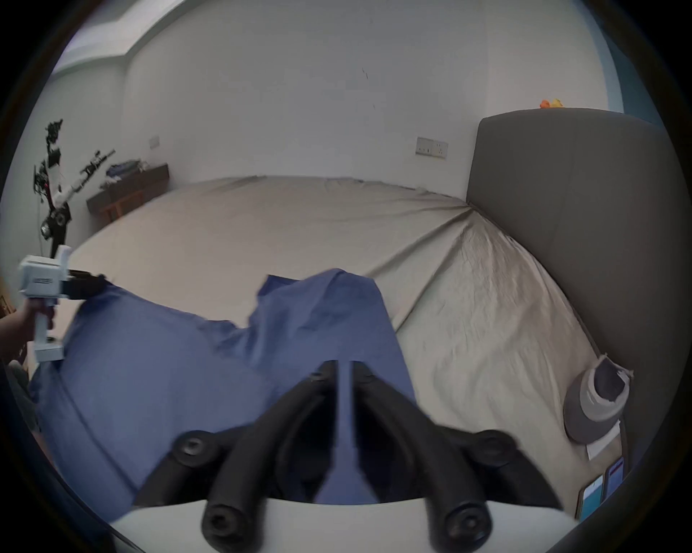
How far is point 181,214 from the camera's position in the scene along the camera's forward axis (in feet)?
2.01

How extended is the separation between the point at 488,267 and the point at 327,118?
1069 millimetres

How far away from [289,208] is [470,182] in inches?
37.52

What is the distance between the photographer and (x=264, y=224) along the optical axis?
1.672ft

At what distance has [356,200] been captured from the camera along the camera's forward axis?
2.344 ft

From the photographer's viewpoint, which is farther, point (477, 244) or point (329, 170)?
point (329, 170)

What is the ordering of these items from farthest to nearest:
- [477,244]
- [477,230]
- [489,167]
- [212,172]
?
1. [212,172]
2. [489,167]
3. [477,230]
4. [477,244]

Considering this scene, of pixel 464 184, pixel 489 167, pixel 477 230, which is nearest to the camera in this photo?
pixel 477 230

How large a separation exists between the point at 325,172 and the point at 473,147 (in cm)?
86.9

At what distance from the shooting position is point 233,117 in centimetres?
90.6

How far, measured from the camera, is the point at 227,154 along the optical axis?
1.07 m

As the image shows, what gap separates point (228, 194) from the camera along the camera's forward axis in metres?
0.81

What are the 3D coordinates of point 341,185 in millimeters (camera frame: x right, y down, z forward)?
(-21, -434, 913)

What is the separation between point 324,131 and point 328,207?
25.95 inches

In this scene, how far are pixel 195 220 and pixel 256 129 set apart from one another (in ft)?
2.71

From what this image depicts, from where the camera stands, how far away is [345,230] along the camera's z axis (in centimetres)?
49.2

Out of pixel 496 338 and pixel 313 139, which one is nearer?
pixel 496 338

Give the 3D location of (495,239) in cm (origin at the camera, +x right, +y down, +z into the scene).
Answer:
(47.4, -11.8, 53.1)

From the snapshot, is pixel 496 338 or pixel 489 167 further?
pixel 489 167

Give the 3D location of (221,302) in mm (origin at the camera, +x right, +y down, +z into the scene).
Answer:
(-190, 38, 272)

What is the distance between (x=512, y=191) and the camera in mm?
541

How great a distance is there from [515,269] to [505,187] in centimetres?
41.8

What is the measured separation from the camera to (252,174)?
3.739ft
